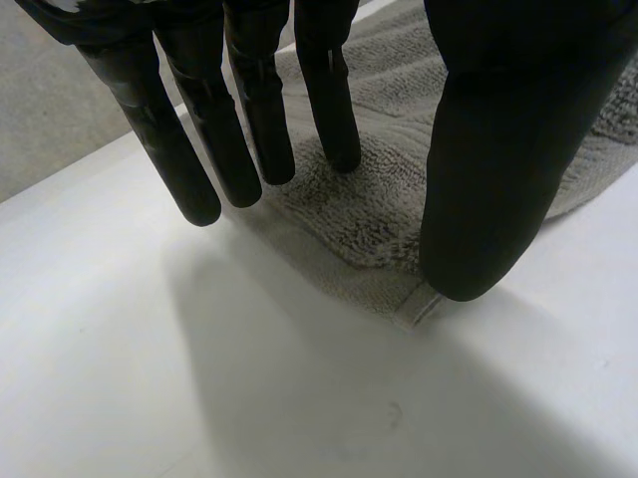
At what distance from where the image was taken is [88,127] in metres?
0.524

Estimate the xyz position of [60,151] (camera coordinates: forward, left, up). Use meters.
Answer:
(0.521, 0.349, 0.122)

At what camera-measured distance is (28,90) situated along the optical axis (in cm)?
48.1

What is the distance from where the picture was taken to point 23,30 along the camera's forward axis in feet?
1.501

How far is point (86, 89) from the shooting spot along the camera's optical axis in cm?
50.6

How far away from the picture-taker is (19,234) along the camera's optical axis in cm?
35.3

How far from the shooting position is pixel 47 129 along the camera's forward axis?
1.656 feet

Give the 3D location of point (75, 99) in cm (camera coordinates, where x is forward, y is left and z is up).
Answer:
(50.5, 31.9, 18.7)

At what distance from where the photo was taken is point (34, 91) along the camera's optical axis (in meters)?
0.484

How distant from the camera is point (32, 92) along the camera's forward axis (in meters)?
0.483

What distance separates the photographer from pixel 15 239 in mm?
347
